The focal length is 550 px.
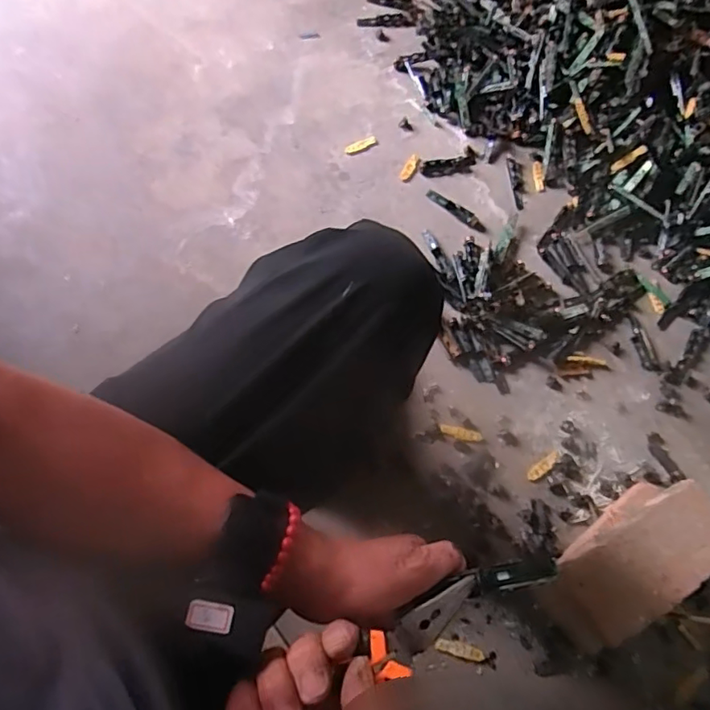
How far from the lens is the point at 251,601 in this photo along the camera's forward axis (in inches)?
12.15

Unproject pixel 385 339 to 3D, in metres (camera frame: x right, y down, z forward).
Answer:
(0.020, -0.010, 0.356)

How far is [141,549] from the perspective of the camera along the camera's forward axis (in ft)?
0.952

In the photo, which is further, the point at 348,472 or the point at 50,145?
the point at 50,145

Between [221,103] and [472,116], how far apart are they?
43.9cm

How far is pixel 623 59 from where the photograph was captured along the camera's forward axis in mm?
845

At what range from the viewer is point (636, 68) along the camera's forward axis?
83.0cm

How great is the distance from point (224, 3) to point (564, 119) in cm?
67.0

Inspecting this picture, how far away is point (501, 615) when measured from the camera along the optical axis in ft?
2.306

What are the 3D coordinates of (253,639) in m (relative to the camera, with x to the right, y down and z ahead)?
(-0.055, 0.155, 0.299)

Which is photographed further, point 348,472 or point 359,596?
point 348,472

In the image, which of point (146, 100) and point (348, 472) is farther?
point (146, 100)

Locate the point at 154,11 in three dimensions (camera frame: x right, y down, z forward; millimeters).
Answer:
(-380, -649, 1038)

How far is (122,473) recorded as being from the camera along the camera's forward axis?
11.63 inches

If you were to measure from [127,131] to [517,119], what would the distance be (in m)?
0.665

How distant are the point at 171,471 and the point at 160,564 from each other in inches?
1.94

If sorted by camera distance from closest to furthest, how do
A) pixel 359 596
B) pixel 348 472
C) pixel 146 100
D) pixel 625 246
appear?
pixel 359 596 < pixel 348 472 < pixel 625 246 < pixel 146 100

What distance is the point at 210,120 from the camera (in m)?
0.955

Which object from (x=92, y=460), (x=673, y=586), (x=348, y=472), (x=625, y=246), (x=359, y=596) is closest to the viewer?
(x=92, y=460)

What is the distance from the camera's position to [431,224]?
0.896 meters

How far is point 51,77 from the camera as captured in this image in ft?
3.300

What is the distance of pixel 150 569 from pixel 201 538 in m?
0.030

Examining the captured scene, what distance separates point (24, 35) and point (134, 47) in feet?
0.677
